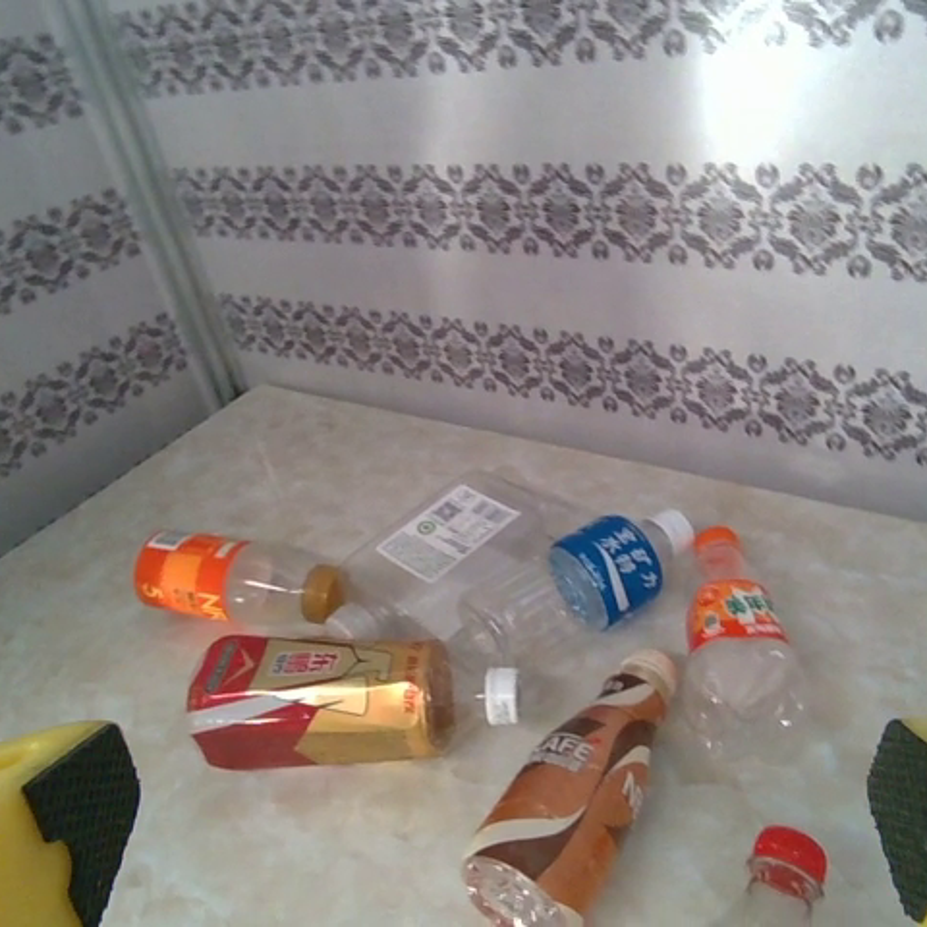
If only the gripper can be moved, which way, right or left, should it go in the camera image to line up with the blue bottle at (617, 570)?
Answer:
right
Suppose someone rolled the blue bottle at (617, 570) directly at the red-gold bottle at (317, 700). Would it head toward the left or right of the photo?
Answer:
left
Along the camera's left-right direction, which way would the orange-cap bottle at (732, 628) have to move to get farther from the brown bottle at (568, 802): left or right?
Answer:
right
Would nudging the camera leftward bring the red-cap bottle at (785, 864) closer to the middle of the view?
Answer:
no
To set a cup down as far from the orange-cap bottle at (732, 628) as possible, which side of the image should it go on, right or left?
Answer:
left
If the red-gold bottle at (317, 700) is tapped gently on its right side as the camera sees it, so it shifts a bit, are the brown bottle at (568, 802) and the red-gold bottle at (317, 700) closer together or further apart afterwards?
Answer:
further apart
